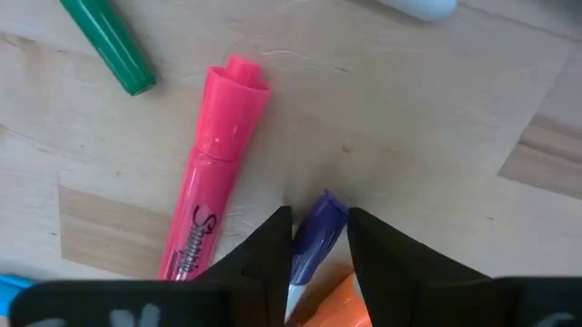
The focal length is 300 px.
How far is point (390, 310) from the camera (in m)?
0.071
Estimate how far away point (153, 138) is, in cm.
10.0
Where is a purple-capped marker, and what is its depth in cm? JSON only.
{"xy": [316, 230], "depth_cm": 10.0}
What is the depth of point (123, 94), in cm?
9.5
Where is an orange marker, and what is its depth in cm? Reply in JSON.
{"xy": [338, 304], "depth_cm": 11.5}
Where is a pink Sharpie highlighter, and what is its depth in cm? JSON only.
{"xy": [211, 173], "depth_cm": 9.7}
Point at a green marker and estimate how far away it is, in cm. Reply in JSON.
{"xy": [107, 41], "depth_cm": 8.4}
